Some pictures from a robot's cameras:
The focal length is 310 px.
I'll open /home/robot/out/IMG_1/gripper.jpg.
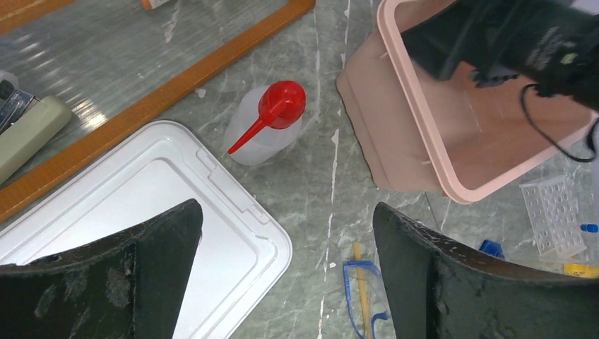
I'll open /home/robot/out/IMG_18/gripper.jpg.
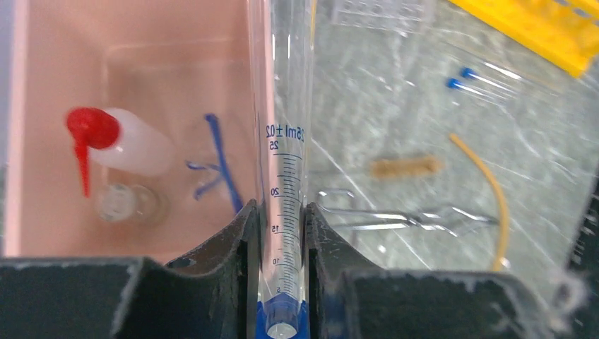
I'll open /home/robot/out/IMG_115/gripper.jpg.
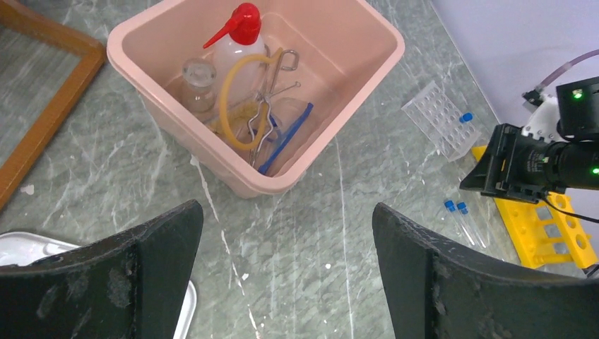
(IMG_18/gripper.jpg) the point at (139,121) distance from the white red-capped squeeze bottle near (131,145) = 4 centimeters.
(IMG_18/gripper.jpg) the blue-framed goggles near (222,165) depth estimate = 38 centimeters.
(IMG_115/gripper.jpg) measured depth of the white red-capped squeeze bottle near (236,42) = 35 centimeters.
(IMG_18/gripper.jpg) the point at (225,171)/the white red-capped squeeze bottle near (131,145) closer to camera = The white red-capped squeeze bottle near (131,145).
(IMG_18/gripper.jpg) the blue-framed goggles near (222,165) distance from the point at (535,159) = 42 centimeters.
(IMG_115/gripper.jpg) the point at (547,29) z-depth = 57 centimeters.
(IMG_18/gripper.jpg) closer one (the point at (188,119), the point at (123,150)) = The point at (123,150).
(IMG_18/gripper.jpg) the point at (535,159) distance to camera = 41 centimeters.
